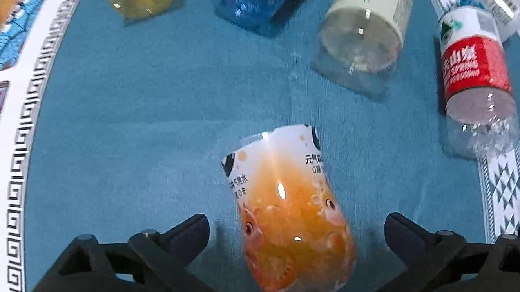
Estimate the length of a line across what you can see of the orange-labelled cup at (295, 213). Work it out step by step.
Real span: about 5.0 cm
Opposite edges: (242, 231), (336, 200)
Span in the image = sqrt((336 - 242)^2 + (231 - 200)^2) = 99 px
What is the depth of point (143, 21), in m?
0.218
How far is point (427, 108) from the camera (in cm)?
22.8
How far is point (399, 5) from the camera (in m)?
0.182
